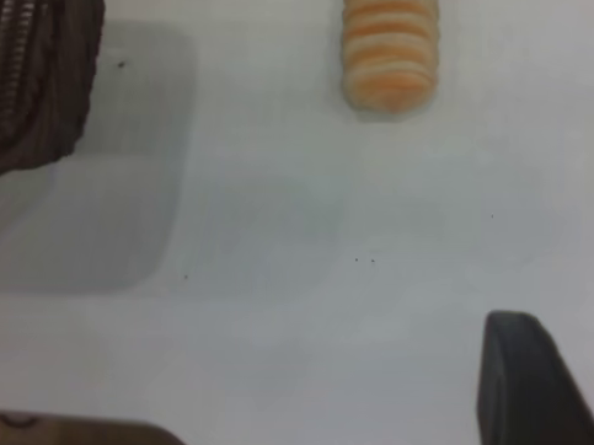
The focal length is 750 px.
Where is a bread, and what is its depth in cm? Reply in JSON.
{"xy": [392, 17], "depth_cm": 47.1}
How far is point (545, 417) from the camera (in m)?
0.090
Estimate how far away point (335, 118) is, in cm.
50.9
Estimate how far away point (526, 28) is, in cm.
52.5
